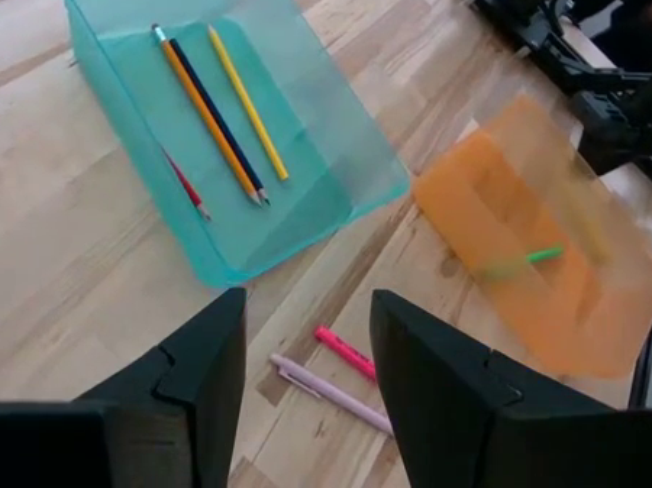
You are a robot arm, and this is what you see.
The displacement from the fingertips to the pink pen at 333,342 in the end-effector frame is 3.7 centimeters to the right, 15.8 centimeters down and 22.9 centimeters forward.
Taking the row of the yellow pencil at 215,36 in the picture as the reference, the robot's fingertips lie below it.
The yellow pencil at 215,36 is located 39.9 centimeters from the end effector's fingertips.
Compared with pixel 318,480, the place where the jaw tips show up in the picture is higher.
